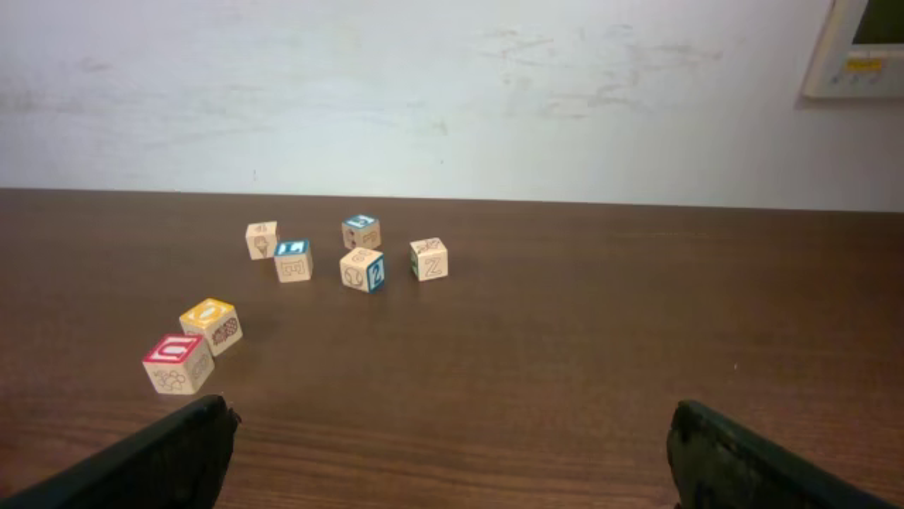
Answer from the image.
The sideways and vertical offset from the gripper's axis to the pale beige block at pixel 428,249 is 21 millimeters left and 112 millimeters down.
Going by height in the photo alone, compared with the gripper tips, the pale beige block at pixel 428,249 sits higher.
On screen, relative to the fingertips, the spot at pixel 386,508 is lower.
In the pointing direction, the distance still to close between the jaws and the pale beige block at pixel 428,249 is 337 millimeters.
